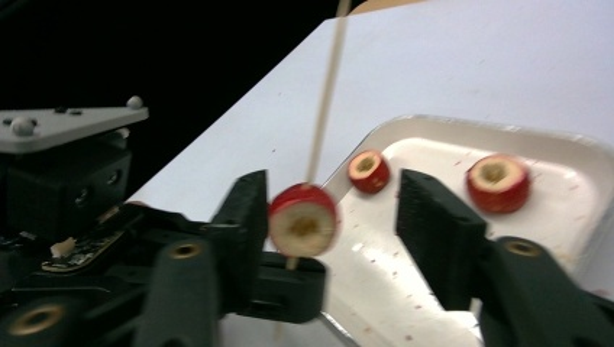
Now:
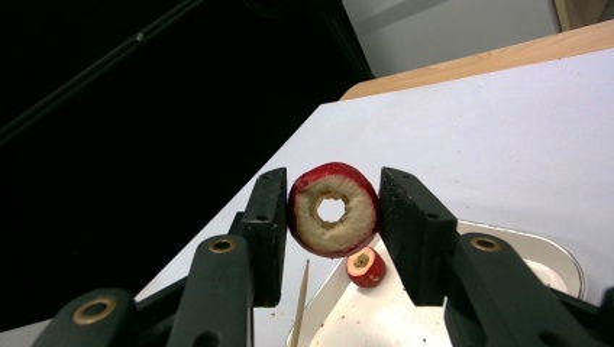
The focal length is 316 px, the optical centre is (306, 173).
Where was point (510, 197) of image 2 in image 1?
[539, 105]
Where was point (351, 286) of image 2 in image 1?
[352, 191]
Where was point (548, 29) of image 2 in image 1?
out of view
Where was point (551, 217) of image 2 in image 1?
[585, 124]
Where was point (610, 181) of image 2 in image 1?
out of view
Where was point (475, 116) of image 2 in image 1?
[505, 25]
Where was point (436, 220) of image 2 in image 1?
on the gripper
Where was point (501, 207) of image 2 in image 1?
[527, 115]
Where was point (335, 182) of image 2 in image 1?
moved
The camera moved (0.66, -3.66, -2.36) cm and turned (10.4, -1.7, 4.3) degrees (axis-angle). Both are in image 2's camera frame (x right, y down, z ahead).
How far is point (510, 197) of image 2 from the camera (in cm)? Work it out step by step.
Same point in image 1: (539, 105)
Lens distortion: small
With the camera's turn undone = (539, 105) rotated by (-10.4, 1.7, -4.3) degrees = (544, 145)
Shift in y = 145 - 197 = -52 px
Pixels from centre = 145 - 173 = -28 px
Depth = (focal length × move down - pixels from centre × move ahead) / shift = (316 × (-3.66) - (-28) × (-2.36)) / (-52) = (-1156.56 - 66.08) / (-52) = -1222.64 / (-52) = 23.5 cm
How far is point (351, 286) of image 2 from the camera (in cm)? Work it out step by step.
Same point in image 1: (352, 191)
Lens distortion: small
With the camera's turn undone = (352, 191) rotated by (-10.4, 1.7, -4.3) degrees = (366, 246)
Shift in y = 246 - 286 = -40 px
Pixels from centre = 246 - 173 = 73 px
Depth = (focal length × move down - pixels from centre × move ahead) / shift = (316 × (-3.66) - 73 × (-2.36)) / (-40) = (-1156.56 - (-172.28)) / (-40) = -984.28 / (-40) = 24.6 cm
